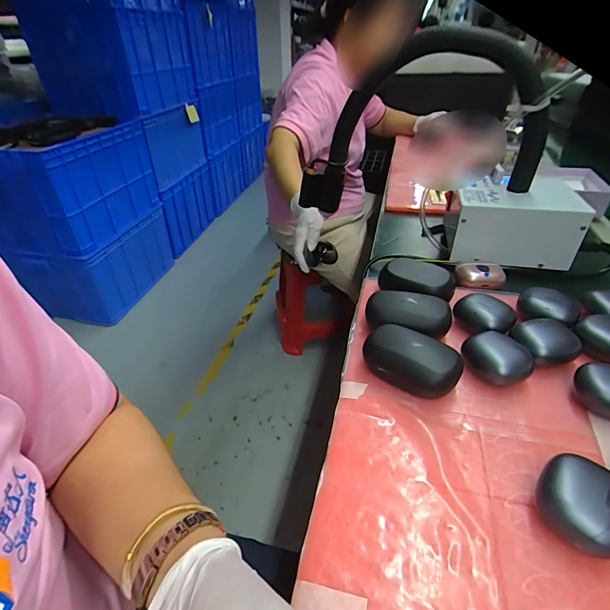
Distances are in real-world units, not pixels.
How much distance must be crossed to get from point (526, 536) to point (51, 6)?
6.683 feet

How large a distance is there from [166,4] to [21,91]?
78.0cm

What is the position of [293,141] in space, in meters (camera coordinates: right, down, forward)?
(-0.026, -0.362, 0.798)

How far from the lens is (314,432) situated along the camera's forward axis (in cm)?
110.5

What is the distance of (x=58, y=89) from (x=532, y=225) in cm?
183.6

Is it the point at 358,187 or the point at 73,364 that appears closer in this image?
the point at 73,364

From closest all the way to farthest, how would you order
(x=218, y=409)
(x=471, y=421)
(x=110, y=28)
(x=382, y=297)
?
(x=471, y=421), (x=382, y=297), (x=218, y=409), (x=110, y=28)

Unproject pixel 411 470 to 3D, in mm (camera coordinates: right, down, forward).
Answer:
(80, 124, 270)

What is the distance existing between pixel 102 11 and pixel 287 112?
3.598 feet

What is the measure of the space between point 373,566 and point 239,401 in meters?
1.05

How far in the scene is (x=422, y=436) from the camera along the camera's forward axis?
29.1 cm

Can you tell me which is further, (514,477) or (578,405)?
(578,405)

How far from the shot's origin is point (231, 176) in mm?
2425

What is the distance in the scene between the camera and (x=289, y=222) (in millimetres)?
1064

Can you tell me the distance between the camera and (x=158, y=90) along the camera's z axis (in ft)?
5.29

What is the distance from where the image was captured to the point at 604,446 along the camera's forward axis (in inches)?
10.95

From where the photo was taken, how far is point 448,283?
1.332ft

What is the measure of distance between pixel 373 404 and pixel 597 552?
16.5 cm

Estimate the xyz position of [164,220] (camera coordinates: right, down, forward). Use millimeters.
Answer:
(-692, -416, 1774)

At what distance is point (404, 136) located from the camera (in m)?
1.12

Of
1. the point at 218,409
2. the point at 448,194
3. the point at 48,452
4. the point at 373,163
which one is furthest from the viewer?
the point at 373,163

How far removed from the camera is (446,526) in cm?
23.8
